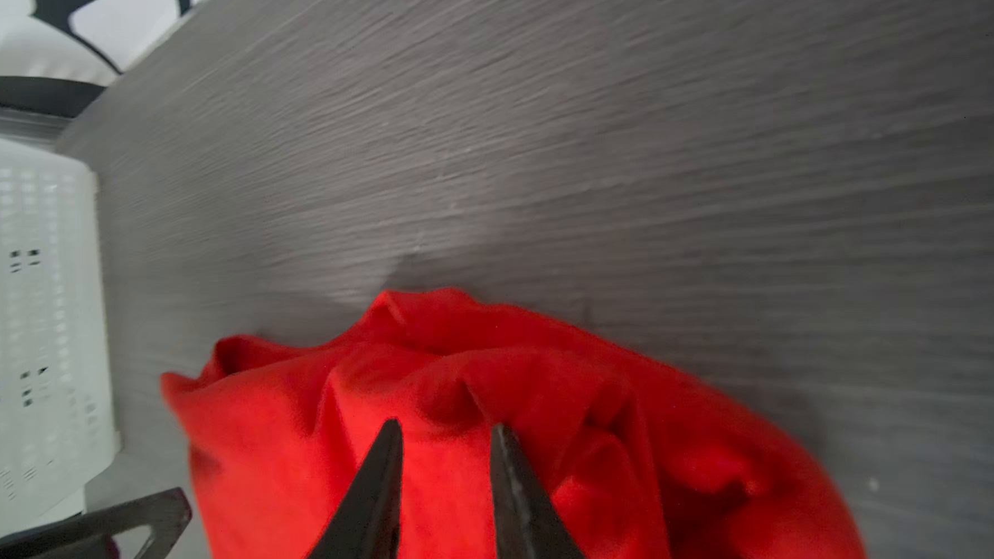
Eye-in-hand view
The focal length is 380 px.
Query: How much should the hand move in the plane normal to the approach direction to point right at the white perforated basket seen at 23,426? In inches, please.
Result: left: 13.1 inches; down: 6.9 inches
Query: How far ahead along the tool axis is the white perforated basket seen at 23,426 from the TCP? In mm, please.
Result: 139 millimeters
